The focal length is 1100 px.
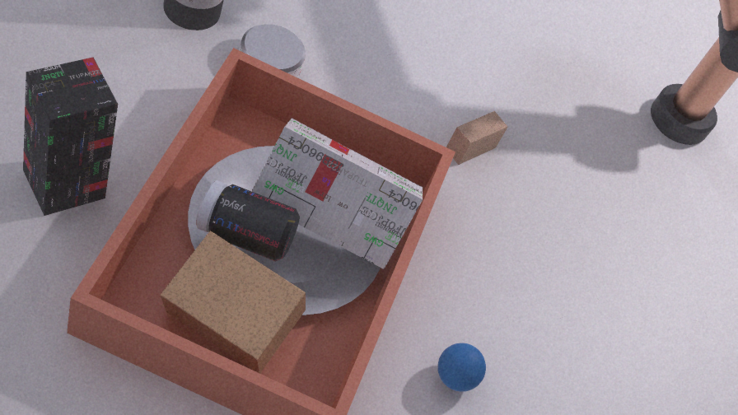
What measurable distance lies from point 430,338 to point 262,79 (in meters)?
0.377

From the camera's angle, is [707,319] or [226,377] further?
[707,319]

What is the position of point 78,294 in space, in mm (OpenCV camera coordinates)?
(-291, 87, 1105)

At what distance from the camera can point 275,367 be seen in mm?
1198

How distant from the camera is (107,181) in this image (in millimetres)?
1237

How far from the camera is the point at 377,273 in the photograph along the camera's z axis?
4.277 ft

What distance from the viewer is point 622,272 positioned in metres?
1.410

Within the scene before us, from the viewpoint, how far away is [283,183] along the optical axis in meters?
1.225

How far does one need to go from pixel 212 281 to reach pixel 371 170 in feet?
0.716

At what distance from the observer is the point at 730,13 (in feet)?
4.600

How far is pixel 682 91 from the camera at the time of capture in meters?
1.545

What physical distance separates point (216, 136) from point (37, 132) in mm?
258

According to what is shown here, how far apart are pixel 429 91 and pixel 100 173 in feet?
1.601

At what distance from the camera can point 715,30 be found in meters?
1.741

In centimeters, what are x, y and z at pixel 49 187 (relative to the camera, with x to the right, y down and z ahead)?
(-34.5, -2.2, 118.9)

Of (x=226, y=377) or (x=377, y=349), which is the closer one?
(x=226, y=377)

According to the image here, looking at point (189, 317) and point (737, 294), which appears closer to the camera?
point (189, 317)
